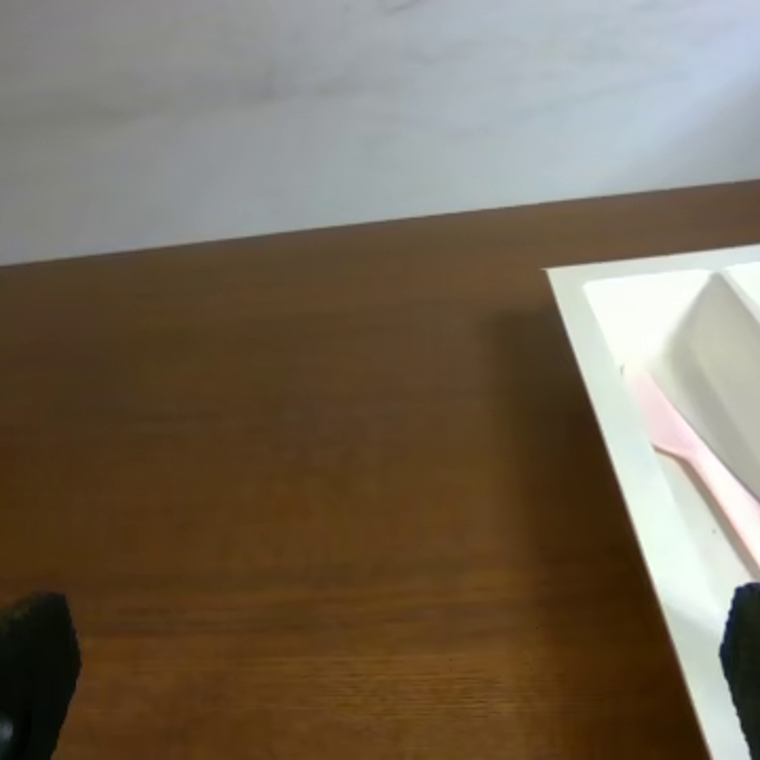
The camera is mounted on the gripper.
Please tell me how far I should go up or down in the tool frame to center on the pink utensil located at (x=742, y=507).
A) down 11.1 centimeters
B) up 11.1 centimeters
A) down 11.1 centimeters

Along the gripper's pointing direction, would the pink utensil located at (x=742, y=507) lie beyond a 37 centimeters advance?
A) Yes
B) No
B) No

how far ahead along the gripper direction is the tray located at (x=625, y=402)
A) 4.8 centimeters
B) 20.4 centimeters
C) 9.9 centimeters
B) 20.4 centimeters

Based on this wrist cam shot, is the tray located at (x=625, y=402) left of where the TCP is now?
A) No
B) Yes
A) No

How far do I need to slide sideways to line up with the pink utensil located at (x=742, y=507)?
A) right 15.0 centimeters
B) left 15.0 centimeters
A) right 15.0 centimeters

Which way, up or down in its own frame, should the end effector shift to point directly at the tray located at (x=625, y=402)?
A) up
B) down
B) down

